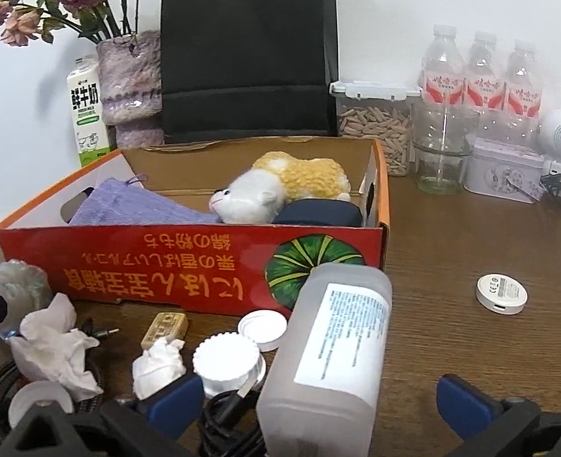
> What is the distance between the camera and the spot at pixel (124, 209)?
Approximately 35.7 cm.
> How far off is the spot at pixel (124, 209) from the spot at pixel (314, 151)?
It's about 21.2 cm.
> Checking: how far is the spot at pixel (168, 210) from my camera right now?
About 37.7 cm from the camera.
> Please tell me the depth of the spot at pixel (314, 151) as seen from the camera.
I'd estimate 40.9 cm.
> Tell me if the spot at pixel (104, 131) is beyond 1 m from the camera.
No.
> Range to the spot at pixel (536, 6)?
It's roughly 39.7 cm from the lens.
